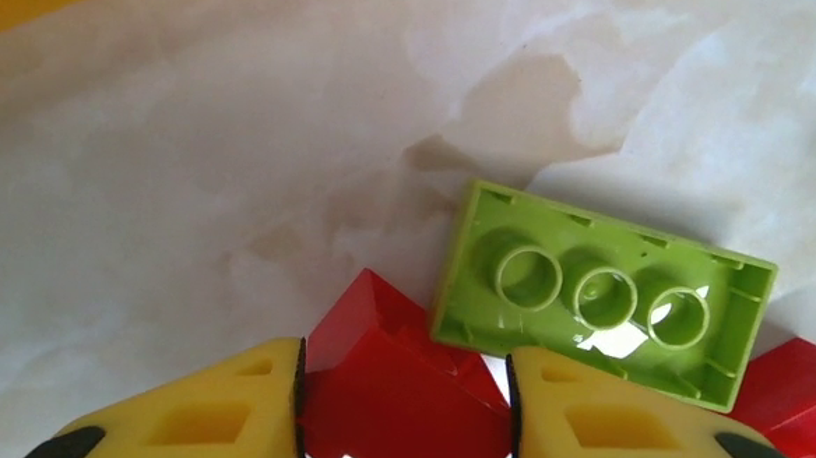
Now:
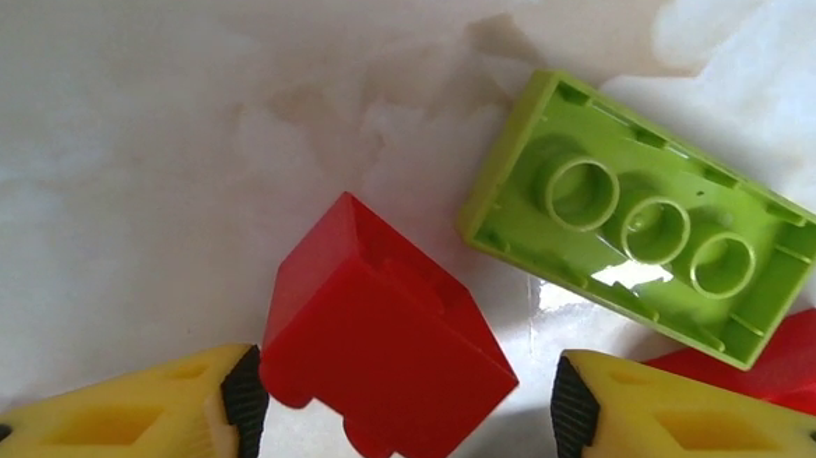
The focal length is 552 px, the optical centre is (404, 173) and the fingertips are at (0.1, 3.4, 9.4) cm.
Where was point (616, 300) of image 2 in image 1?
[590, 363]
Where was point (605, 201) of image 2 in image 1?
[552, 281]
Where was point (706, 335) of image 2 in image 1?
[683, 384]
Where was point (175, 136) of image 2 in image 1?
[180, 289]
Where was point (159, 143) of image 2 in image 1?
[168, 297]
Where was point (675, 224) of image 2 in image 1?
[624, 288]
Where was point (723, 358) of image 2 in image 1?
[701, 404]
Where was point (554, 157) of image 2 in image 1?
[498, 250]
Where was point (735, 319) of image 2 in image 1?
[710, 364]
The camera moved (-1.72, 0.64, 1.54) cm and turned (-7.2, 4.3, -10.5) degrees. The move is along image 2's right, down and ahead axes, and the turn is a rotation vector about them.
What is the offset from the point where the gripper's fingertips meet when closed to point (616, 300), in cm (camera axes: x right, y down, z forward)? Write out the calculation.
Same point in image 1: (590, 363)
Lens distortion: small
Corrected for the turn = (590, 363) rotated by (7.2, -4.3, 10.5) degrees = (510, 311)
Shift in x = 510 − 616 = -106 px
Pixels from centre = 510 − 404 = 106 px
Depth = (focal length × move right − pixels from centre × move ahead) ÷ shift = (552 × (-1.72) − 106 × 1.54) ÷ (-106) = (-949.44 − 163.24) ÷ (-106) = -1112.68 ÷ (-106) = 10.5 cm
Right of the camera = (x − centre x) × depth ÷ focal length = (616 − 404) × 10.5 ÷ 552 = 4.0 cm
Down from the camera = (y − centre y) × depth ÷ focal length = (300 − 173) × 10.5 ÷ 552 = 2.4 cm
From the fingertips = (right, down, depth) − fingertips = (4.0, 2.4, 10.5) − (0.1, 3.4, 9.4) = (3.9, -1.0, 1.1) cm
Would closing now pinch that exact spot? maybe
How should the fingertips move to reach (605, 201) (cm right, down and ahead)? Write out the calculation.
Same point in image 1: (552, 281)
Lens distortion: small
Corrected for the turn = (552, 281) rotated by (7.2, -4.3, 10.5) degrees = (491, 230)
Shift in x = 491 − 605 = -114 px
Pixels from centre = 491 − 404 = 87 px
Depth = (focal length × move right − pixels from centre × move ahead) ÷ shift = (552 × (-1.72) − 87 × 1.54) ÷ (-114) = (-949.44 − 133.98) ÷ (-114) = -1083.42 ÷ (-114) = 9.5 cm
Right of the camera = (x − centre x) × depth ÷ focal length = (605 − 404) × 9.5 ÷ 552 = 3.5 cm
Down from the camera = (y − centre y) × depth ÷ focal length = (201 − 173) × 9.5 ÷ 552 = 0.5 cm
From the fingertips = (right, down, depth) − fingertips = (3.5, 0.5, 9.5) − (0.1, 3.4, 9.4) = (3.4, -2.9, 0.1) cm
Would closing now pinch that exact spot? no
